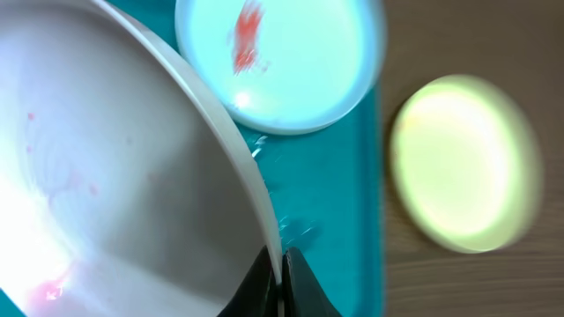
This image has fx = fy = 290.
Estimate how far from the lens the white plate @ 107,158 is. 12.5 cm
The point at 460,244 and the point at 508,87: which one is nearer to the camera? The point at 460,244
Which one is more distant from the lens: the point at 146,259 or the point at 149,113? The point at 146,259
Estimate the distance from the camera to the point at 61,111. 12.3 cm
How far away from the viewer does the point at 91,120 sit? 12.0 cm
